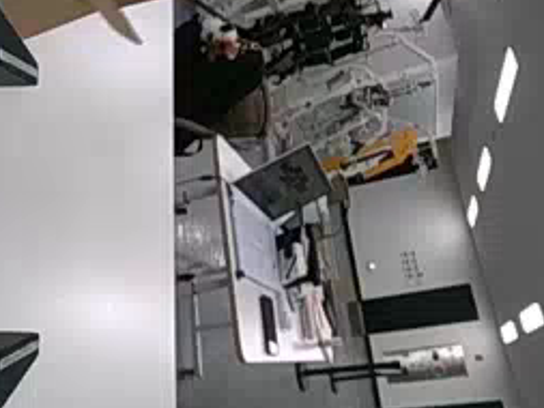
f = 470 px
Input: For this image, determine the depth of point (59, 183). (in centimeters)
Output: 43.0 cm
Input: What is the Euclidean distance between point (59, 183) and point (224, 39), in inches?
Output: 44.1 in
